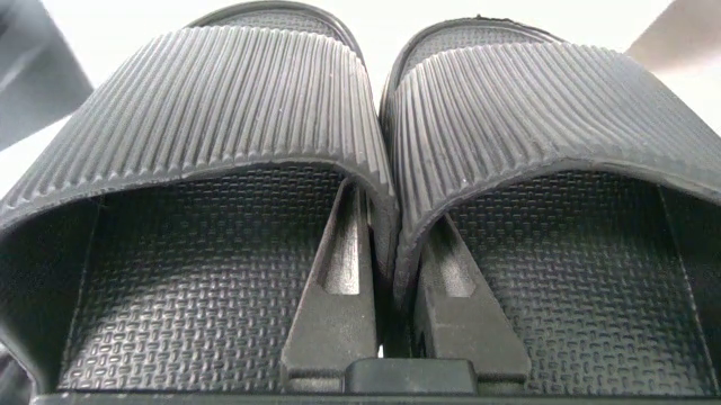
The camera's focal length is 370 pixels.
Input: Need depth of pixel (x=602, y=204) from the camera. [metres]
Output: 0.116
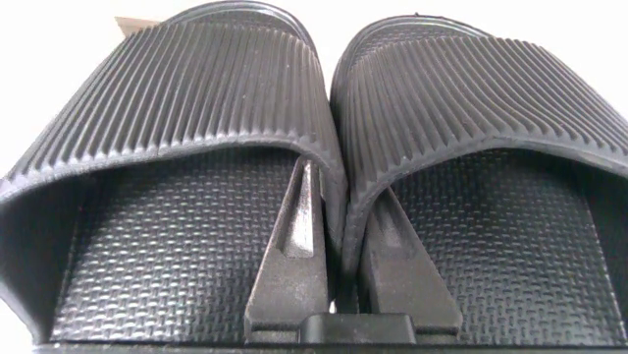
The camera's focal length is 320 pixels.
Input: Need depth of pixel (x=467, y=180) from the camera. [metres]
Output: 0.121
